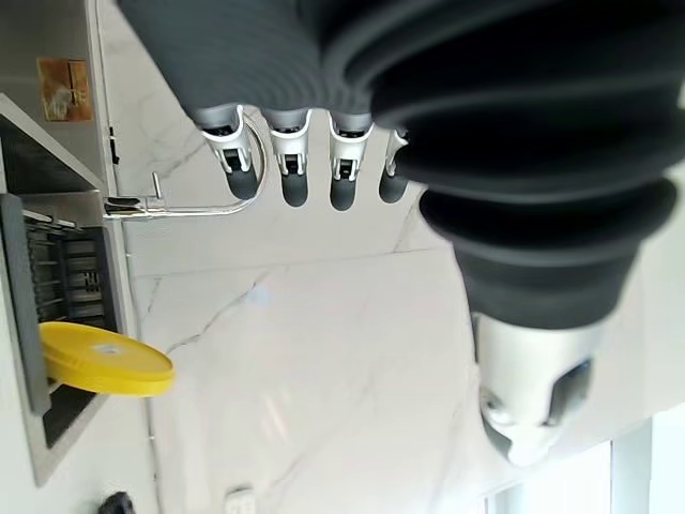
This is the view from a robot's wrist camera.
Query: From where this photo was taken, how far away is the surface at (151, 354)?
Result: About 0.495 metres
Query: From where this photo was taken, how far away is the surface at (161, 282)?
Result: About 0.742 metres
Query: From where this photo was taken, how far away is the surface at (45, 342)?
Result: About 0.373 metres
